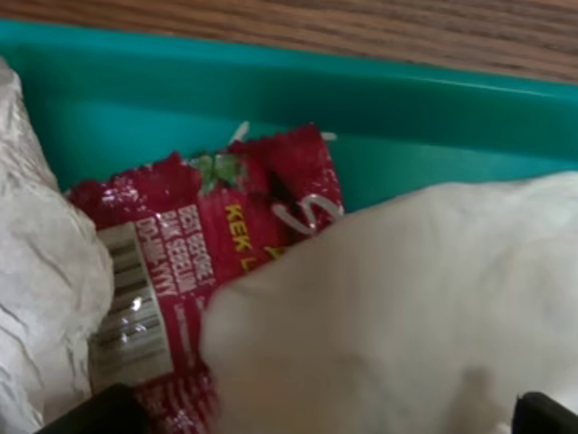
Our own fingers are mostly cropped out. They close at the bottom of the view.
To center the teal tray at (136, 98) on the tool axis, the gripper moves 45 mm left and 46 mm up.
The teal tray at (136, 98) lies ahead of the gripper tips, along the gripper axis, by 55 mm.
